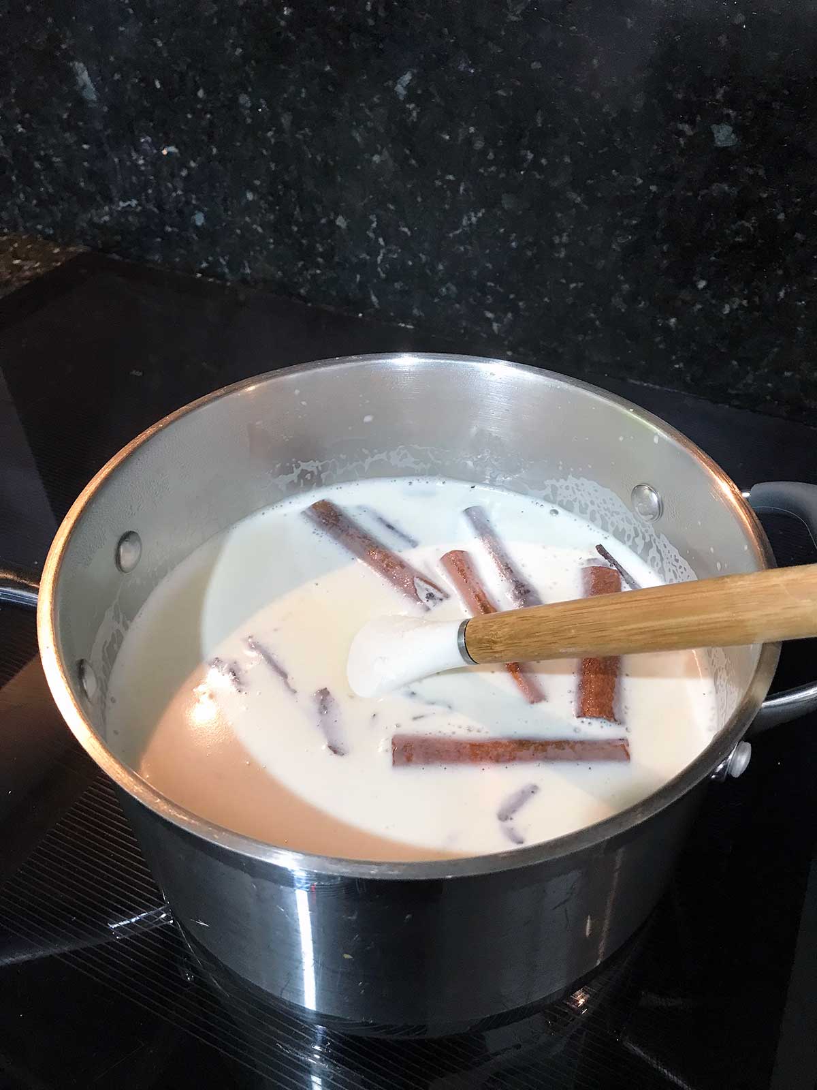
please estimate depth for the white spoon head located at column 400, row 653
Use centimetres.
52.4 cm.
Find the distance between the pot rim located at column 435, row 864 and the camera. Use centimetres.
38.9 cm.
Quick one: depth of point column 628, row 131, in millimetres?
614 mm.
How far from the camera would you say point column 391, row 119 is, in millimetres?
658 mm.
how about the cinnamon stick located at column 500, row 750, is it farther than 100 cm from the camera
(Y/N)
N.
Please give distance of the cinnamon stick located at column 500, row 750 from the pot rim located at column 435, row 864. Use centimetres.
13.4 cm.
